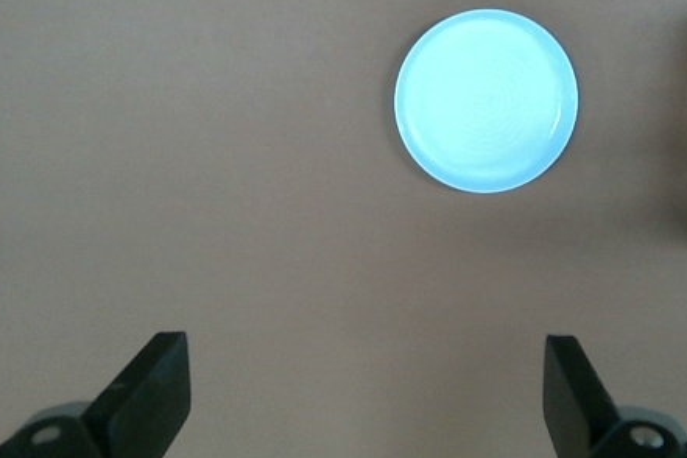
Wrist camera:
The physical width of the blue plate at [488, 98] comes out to 7.4in.
